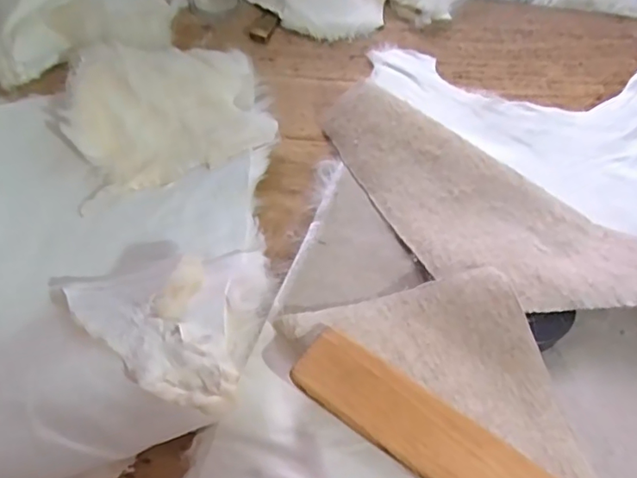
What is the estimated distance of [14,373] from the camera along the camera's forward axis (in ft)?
1.202

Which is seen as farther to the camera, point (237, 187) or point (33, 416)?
point (237, 187)

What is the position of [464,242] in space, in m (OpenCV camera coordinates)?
(0.123, 0.003, 0.464)

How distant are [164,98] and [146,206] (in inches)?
4.34

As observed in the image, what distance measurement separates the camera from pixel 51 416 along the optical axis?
34.0 cm

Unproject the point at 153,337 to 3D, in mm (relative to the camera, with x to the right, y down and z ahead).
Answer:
(-110, 66, 359)

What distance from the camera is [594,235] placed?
0.477 meters

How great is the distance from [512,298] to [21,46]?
549 millimetres

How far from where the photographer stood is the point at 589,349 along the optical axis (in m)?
0.438

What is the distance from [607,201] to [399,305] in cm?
24.8

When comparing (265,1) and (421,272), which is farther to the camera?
(265,1)

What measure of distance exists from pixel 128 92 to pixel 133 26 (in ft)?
0.422

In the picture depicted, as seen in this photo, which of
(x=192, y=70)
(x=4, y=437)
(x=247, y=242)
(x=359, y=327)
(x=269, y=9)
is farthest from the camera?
(x=269, y=9)

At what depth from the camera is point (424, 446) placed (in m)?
0.366

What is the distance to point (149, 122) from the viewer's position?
50.4 cm

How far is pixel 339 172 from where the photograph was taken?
0.517 metres

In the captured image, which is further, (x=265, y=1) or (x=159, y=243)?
(x=265, y=1)

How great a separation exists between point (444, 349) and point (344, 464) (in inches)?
4.52

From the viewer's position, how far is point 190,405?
1.096ft

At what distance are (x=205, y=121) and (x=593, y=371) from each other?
0.394 meters

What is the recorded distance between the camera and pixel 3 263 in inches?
17.02

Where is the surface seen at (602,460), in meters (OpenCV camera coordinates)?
(0.196, 0.153, 0.384)

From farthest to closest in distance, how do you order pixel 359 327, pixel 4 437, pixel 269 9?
pixel 269 9, pixel 359 327, pixel 4 437
